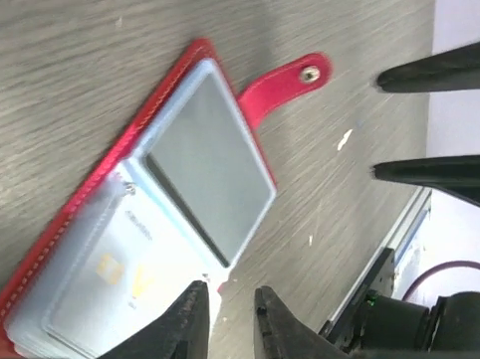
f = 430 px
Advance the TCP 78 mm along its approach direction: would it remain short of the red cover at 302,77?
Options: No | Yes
Yes

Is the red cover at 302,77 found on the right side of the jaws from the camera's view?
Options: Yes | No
Yes

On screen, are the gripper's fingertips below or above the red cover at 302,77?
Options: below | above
below

